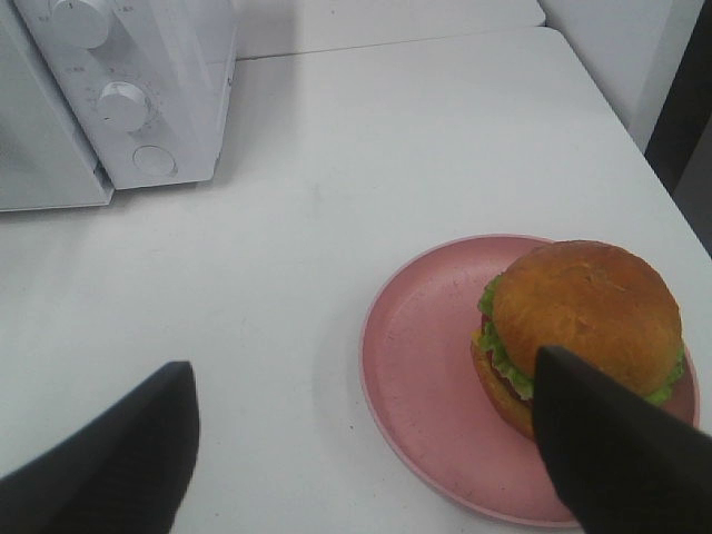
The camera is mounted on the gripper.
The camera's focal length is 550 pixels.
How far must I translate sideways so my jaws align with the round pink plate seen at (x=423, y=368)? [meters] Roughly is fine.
Close to 0.05 m to the right.
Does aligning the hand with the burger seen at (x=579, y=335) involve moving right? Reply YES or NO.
YES
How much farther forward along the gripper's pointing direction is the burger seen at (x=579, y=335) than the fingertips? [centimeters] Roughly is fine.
13 cm ahead.
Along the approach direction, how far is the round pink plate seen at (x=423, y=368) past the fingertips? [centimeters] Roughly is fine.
Roughly 23 cm.
